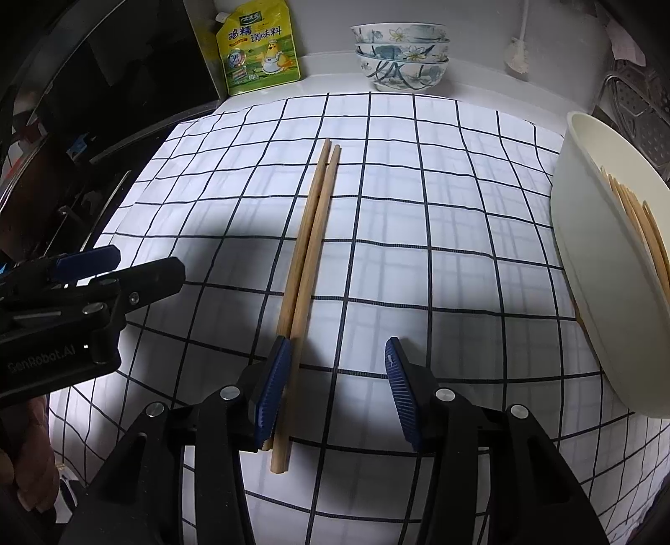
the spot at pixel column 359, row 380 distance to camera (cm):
12.1
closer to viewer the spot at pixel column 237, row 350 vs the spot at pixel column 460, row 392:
spot at pixel column 460, row 392
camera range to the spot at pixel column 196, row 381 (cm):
12.7
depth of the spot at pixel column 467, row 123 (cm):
20.1
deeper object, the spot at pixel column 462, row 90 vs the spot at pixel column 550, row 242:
spot at pixel column 462, row 90
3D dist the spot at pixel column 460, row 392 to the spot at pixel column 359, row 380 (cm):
5.3
